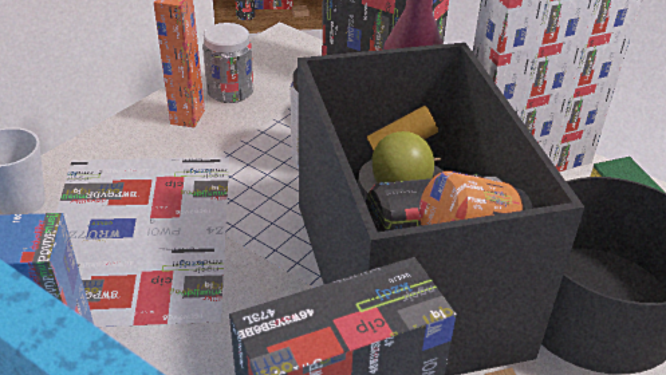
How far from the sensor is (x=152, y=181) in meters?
1.046

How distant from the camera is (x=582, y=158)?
3.560 feet

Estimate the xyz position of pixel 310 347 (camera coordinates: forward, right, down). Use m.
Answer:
(0.554, -0.016, 0.114)

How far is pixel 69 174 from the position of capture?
105.3 centimetres

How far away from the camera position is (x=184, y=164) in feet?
3.531

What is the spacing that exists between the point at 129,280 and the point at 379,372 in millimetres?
420

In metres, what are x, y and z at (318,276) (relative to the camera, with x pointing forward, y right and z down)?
(0.919, -0.017, 0.105)

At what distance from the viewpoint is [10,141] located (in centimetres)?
98.8

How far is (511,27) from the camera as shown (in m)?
0.882

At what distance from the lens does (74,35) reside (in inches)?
49.99

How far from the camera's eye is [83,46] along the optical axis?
4.243 ft

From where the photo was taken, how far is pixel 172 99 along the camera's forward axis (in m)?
1.117

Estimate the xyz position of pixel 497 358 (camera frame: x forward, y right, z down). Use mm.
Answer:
(810, 174, 181)
